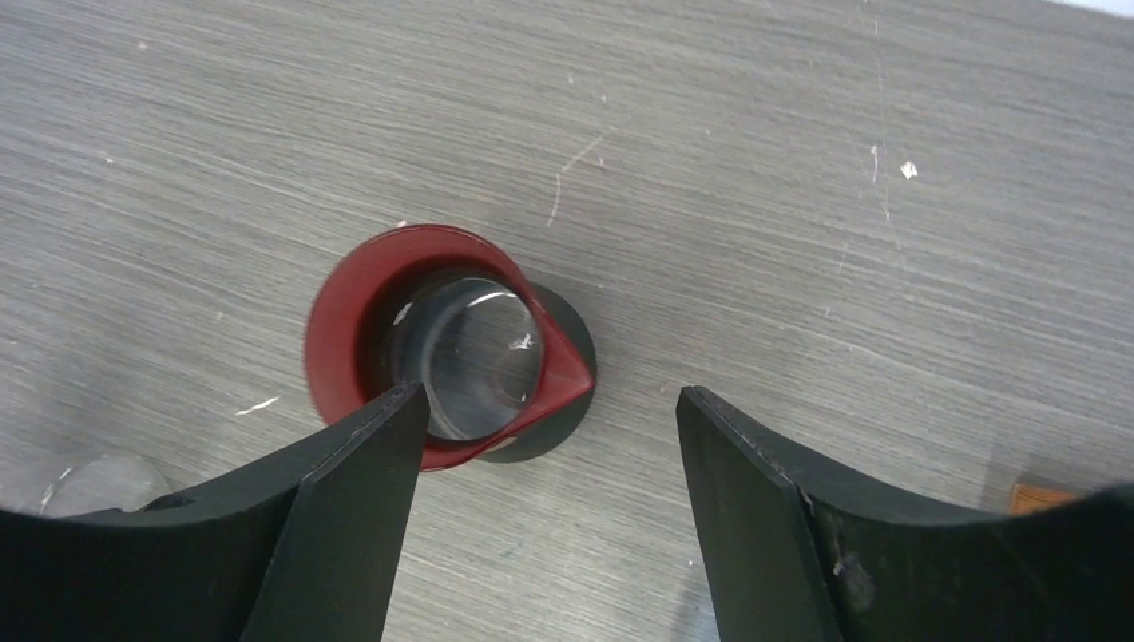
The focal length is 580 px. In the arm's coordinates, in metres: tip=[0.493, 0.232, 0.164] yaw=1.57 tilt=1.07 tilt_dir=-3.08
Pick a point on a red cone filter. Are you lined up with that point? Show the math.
Red cone filter: at (403, 324)
Where the gripper would land, going straight down: (555, 402)
Error right in the image ≈ -0.061 m
Error up in the image ≈ 0.031 m
Image right, in the arm's axes = (cos(yaw), sin(yaw)) = (cos(1.57), sin(1.57)) = (0.001, 1.000)
Image up, in the arm's axes = (-sin(yaw), cos(yaw)) = (-1.000, 0.001)
Move = error right × image right + error up × image up = -0.061 × (0.001, 1.000) + 0.031 × (-1.000, 0.001) = (-0.031, -0.061) m
Goal = tip + move = (0.493, 0.232) + (-0.031, -0.061) = (0.462, 0.171) m
Distance to move = √((-0.031)² + (-0.061)²) = 0.068 m
Lined up (within 0.02 m)? 0.068 ≥ 0.02, so no
